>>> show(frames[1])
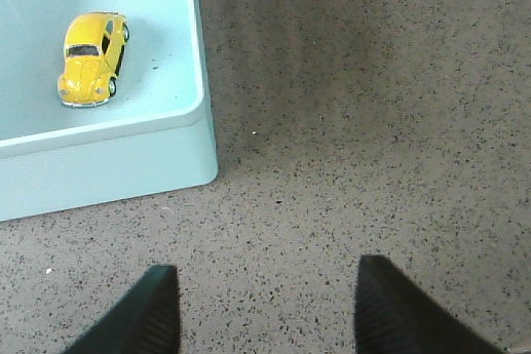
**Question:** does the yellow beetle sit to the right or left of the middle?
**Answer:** Left.

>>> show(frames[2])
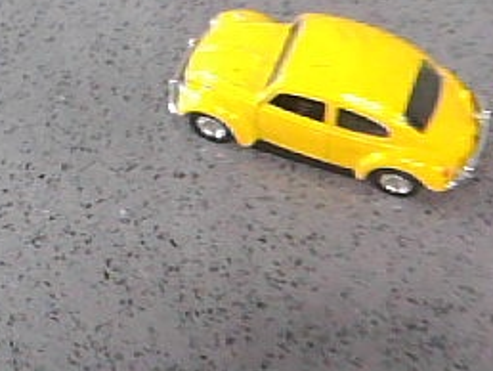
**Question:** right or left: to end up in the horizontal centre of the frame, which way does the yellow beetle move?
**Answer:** Left.

